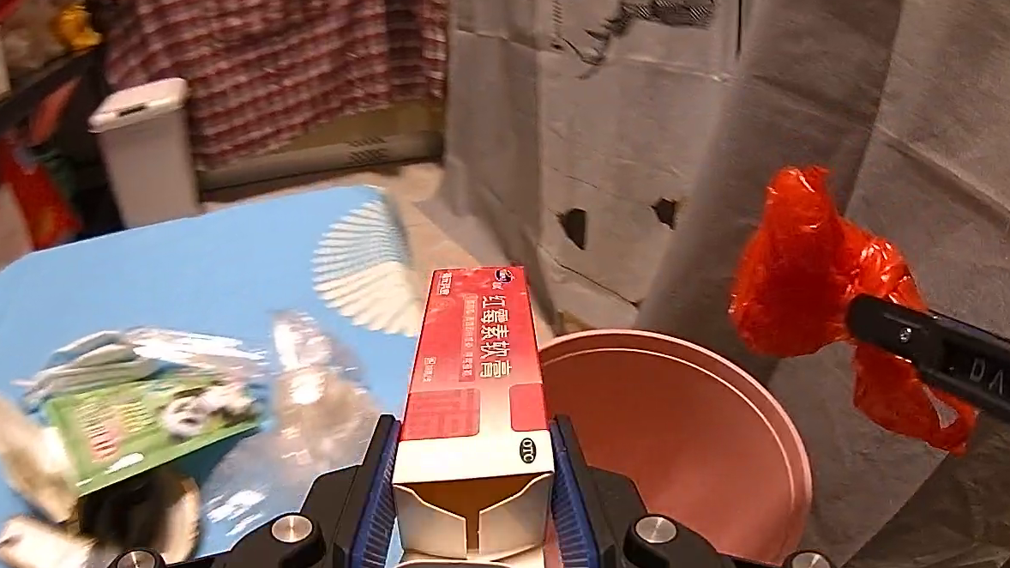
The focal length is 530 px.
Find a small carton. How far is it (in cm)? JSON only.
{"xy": [473, 460], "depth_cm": 10.0}
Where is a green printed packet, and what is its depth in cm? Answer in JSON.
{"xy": [116, 437], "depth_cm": 23.0}
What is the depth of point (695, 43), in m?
0.428
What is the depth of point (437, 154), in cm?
142.1
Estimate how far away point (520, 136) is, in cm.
81.0
